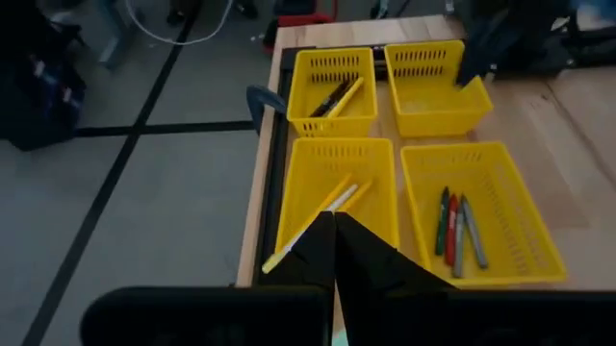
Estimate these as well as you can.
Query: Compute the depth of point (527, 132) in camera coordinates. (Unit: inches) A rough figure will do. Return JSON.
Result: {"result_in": 16}
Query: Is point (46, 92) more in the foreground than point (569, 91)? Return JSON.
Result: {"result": false}
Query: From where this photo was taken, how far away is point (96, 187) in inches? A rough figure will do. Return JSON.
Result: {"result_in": 59}
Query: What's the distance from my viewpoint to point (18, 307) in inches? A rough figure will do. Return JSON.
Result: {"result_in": 46}
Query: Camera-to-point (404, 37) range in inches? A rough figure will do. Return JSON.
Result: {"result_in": 22}
